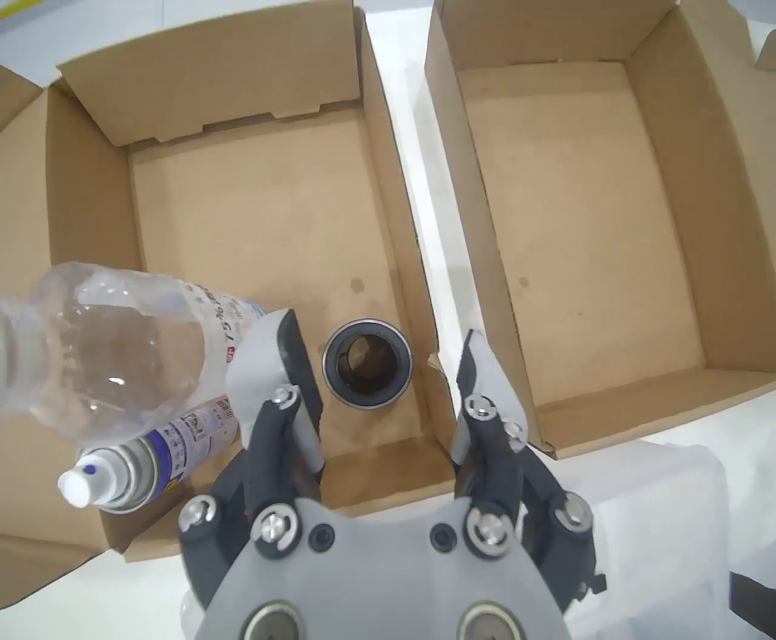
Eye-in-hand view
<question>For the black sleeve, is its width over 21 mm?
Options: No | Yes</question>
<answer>Yes</answer>
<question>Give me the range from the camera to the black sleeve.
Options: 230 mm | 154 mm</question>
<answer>230 mm</answer>
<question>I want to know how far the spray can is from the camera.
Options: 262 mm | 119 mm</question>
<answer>119 mm</answer>
